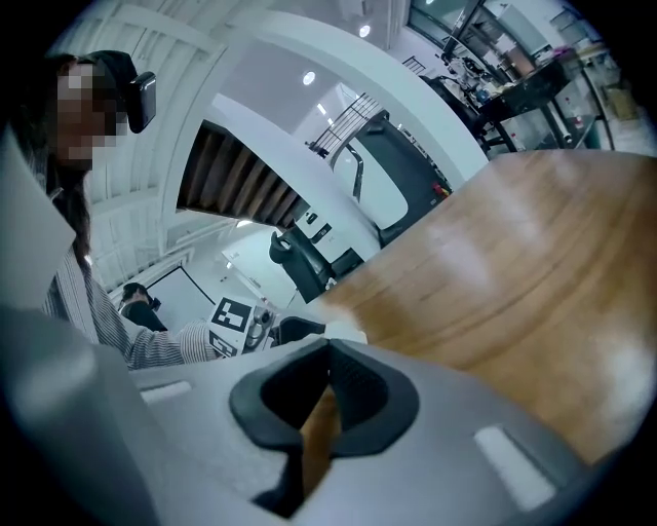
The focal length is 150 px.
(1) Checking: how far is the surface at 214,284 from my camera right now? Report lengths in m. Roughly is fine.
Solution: about 2.49m
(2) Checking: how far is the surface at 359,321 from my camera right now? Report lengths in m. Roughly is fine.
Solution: about 0.30m
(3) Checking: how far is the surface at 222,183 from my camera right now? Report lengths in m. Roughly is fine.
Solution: about 1.73m
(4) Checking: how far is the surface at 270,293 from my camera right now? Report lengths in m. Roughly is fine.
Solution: about 3.17m
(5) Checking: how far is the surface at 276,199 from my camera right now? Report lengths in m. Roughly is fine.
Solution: about 2.33m
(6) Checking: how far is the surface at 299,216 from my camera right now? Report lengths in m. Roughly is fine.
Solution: about 1.78m
